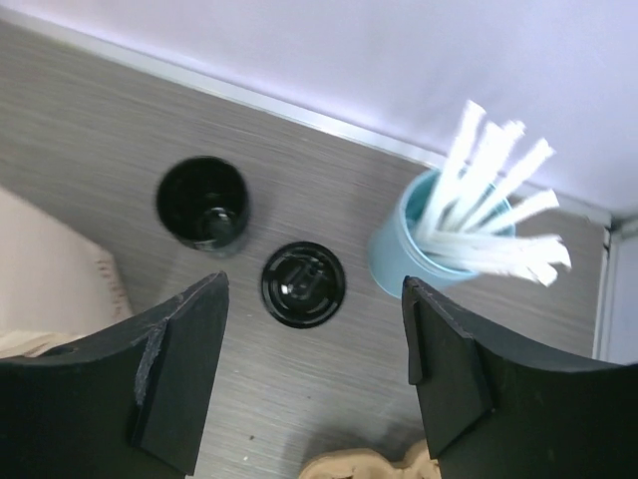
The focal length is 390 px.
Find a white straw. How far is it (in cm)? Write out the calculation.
Location: (541, 152)
Opposite edges: (462, 231), (548, 144)
Size in pixels = √((548 - 462)² + (231 - 144)²) = 122 px
Physical size ≈ 10.8 cm
Depth = focal length × physical size / size in pixels = 390 × 10.8 / 122 = 34.5 cm
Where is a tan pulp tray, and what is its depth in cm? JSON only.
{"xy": [355, 463], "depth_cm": 37.0}
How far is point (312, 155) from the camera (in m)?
0.53
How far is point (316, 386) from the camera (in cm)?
44.7
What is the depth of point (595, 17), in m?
0.33
